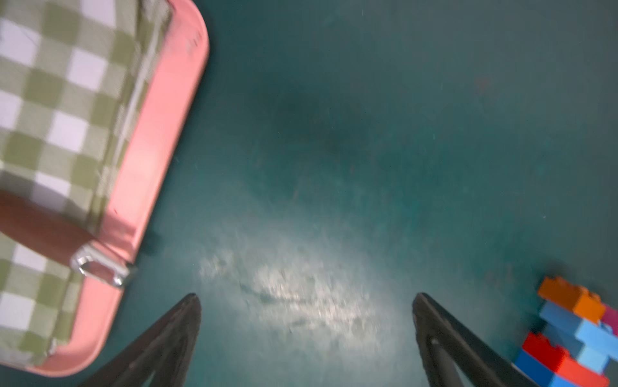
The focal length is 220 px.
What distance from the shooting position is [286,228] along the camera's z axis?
0.20m

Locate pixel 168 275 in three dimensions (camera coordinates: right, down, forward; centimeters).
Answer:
(-12.3, 7.2, 19.3)

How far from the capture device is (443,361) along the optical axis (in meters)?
0.08

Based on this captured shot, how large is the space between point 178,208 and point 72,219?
76mm

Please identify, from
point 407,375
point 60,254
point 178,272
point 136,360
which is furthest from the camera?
point 407,375

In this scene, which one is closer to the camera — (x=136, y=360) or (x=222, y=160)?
(x=136, y=360)

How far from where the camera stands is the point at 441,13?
20.1 centimetres

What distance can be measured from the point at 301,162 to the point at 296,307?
0.13 m

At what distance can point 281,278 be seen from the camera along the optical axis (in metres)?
0.20

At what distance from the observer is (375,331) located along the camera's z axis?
216mm

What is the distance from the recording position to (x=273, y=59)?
7.42 inches

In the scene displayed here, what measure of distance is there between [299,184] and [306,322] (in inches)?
4.90

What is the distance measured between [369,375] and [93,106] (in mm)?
329

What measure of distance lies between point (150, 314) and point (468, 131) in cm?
33.8

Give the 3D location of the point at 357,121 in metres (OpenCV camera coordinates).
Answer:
(0.047, -0.058, 0.200)

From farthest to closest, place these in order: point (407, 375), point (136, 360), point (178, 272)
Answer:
point (407, 375)
point (178, 272)
point (136, 360)

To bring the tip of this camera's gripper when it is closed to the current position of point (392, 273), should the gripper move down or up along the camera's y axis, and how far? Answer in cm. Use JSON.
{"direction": "down", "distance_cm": 2.8}

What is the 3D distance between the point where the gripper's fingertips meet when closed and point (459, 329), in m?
0.06

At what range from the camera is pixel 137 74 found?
6.57 inches

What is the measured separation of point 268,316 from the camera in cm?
20.4

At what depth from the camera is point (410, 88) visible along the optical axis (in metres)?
0.20

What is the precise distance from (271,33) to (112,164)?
0.539 feet

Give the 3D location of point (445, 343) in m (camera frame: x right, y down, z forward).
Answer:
(0.048, 0.050, 0.075)

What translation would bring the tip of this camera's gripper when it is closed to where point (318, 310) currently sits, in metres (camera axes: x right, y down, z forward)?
(0.011, 0.059, 0.113)

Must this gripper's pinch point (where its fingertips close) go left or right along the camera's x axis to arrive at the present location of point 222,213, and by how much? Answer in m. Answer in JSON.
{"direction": "left", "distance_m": 0.076}

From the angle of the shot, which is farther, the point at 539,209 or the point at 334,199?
the point at 539,209
